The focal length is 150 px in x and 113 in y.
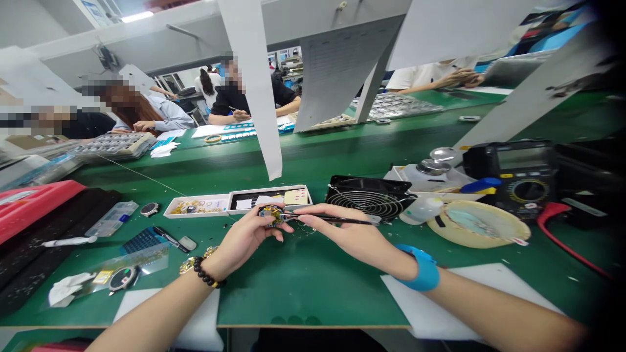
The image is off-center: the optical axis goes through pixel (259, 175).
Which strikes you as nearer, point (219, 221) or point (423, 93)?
point (219, 221)

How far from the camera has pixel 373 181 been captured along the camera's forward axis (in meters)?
0.266

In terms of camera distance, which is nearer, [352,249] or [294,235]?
[352,249]

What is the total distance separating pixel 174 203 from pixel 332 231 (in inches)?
16.58

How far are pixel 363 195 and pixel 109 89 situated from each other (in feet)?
4.007

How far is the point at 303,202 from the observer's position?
361mm

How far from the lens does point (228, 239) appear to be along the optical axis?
0.757 ft

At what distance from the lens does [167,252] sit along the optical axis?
1.109 ft

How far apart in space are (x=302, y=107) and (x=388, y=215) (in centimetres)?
36.0

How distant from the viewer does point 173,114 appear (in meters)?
1.034

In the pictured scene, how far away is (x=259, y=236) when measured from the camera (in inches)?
10.73

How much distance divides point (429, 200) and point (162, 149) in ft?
3.164

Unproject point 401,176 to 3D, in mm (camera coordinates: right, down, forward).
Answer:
(302, 3, 324)

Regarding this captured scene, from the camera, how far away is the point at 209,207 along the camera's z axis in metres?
0.423

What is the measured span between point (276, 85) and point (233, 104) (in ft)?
0.941

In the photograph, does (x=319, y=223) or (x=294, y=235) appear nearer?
(x=319, y=223)

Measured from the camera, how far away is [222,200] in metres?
0.438

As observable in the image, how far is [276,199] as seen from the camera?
40.0cm

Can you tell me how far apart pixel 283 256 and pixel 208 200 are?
10.66 inches

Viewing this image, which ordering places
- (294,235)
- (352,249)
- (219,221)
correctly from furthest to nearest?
1. (219,221)
2. (294,235)
3. (352,249)

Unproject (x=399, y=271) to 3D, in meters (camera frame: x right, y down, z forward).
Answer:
(0.168, 0.152, 0.183)

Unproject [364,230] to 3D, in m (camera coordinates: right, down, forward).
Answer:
(0.138, 0.096, 0.200)

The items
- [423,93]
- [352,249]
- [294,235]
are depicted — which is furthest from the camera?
[423,93]
